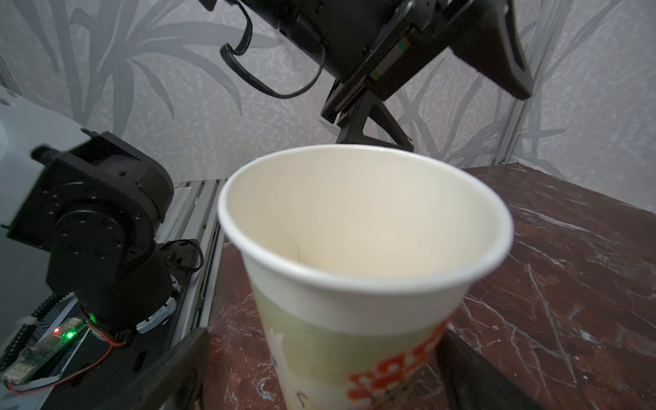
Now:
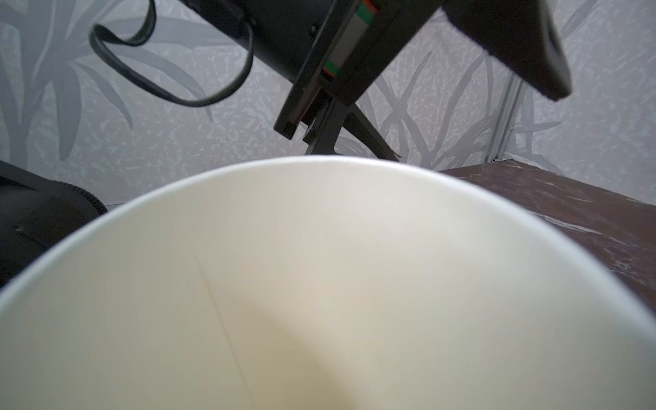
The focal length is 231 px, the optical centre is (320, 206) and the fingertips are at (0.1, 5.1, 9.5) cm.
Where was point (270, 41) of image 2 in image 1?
[332, 54]
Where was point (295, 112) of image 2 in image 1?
[340, 104]
